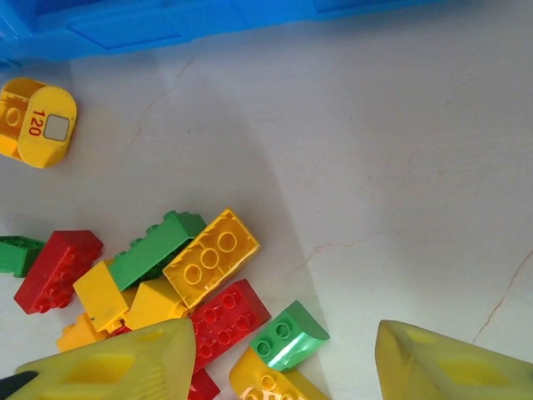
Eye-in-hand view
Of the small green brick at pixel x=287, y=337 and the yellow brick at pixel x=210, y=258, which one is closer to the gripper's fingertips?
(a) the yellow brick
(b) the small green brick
(b) the small green brick
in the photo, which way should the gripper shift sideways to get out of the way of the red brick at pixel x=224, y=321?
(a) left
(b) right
(b) right
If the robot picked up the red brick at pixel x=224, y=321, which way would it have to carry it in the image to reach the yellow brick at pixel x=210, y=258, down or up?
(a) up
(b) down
(a) up
